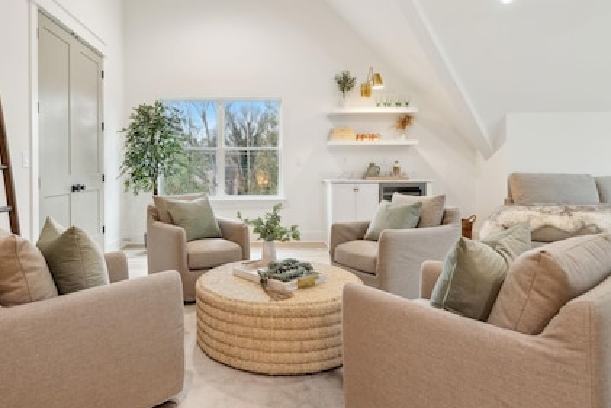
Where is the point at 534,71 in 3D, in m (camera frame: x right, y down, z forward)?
(2.60, -1.53, 5.18)

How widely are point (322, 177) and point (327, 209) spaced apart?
485mm

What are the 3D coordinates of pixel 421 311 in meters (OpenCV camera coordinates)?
(0.38, 0.36, 1.53)

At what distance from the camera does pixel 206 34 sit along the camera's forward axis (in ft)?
19.2

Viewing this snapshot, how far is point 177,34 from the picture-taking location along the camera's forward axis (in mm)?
5786

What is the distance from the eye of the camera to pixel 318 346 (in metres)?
2.24

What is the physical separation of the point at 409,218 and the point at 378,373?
1934 mm

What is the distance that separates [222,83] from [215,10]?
1.02 meters

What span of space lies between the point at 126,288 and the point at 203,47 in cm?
494

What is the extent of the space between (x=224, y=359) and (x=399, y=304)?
3.74 ft

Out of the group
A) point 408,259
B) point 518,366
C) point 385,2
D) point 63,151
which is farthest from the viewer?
point 385,2

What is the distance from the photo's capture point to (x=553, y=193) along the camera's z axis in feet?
17.8

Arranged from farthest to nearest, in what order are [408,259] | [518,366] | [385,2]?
[385,2] → [408,259] → [518,366]

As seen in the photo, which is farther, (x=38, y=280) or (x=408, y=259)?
(x=408, y=259)

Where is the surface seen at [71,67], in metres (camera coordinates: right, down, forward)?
(-2.36, -1.38, 4.01)

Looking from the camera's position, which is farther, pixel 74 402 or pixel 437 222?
pixel 437 222

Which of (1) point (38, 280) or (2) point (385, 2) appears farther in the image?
(2) point (385, 2)

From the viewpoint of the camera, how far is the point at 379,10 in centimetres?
494

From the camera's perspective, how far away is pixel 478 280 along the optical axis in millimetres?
1551

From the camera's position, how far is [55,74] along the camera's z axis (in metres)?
3.66

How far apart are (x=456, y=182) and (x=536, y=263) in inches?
209

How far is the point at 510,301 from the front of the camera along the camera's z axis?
4.70 feet

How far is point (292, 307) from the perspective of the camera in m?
2.17
